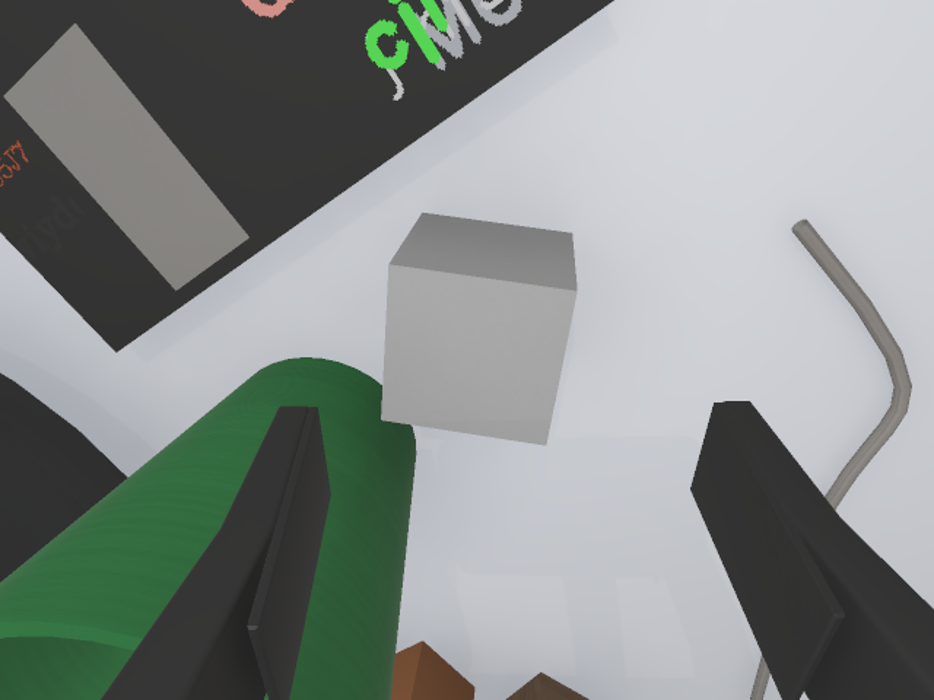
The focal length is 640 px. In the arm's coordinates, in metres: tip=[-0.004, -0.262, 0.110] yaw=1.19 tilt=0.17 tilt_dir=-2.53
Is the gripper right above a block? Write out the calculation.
Block: at (477, 327)
Where the gripper would land: (522, 352)
Error right in the image ≈ -0.009 m
Error up in the image ≈ 0.005 m
Image right, in the arm's axes = (cos(yaw), sin(yaw)) = (cos(1.19), sin(1.19)) = (0.372, 0.928)
Image up, in the arm's axes = (-sin(yaw), cos(yaw)) = (-0.928, 0.372)
Move = error right × image right + error up × image up = -0.009 × (0.372, 0.928) + 0.005 × (-0.928, 0.372) = (-0.008, -0.006) m
New position = tip + move = (-0.004, -0.262) + (-0.008, -0.006) = (-0.012, -0.268) m
Length of the move = √((-0.008)² + (-0.006)²) = 0.010 m
Lined up (within 0.02 m)? 0.010 < 0.02, so yes
